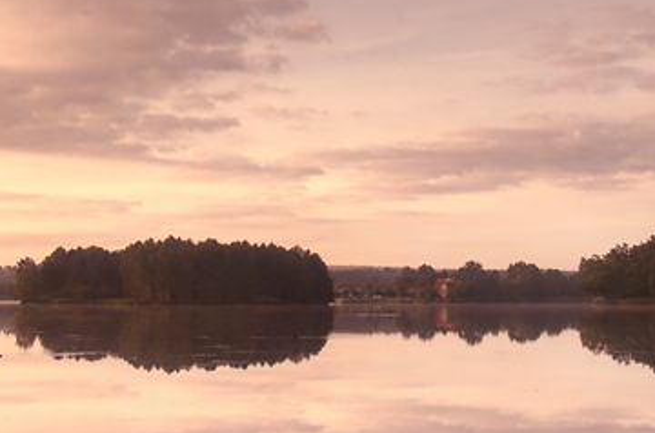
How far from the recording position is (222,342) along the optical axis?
42104 mm

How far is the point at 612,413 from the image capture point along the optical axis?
66.1 ft

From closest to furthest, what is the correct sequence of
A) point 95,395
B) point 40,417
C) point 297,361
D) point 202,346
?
point 40,417 → point 95,395 → point 297,361 → point 202,346

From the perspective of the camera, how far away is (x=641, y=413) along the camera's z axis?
20.1 metres

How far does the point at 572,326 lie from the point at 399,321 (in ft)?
43.5

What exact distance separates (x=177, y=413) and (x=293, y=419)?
7.26ft

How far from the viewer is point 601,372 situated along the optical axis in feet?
97.0

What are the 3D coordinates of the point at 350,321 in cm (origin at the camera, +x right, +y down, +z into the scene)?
(154, 696, 7152)

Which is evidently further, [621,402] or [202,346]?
[202,346]

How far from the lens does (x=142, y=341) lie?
43.3m

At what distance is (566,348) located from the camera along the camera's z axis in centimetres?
4103

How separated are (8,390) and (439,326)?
42403mm

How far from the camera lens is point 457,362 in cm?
3320

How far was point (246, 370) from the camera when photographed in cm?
2847

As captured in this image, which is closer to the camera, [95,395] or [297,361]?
[95,395]

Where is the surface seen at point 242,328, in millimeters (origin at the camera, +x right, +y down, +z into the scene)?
(-4464, 5913, 56993)

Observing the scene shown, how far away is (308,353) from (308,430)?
18.2 metres

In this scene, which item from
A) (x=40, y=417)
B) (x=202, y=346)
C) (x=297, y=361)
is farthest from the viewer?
(x=202, y=346)

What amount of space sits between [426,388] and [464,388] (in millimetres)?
895

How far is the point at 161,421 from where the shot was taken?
729 inches

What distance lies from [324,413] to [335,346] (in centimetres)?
2091

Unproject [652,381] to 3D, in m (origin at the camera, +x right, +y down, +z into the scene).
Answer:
(8.16, 4.13, 26.85)
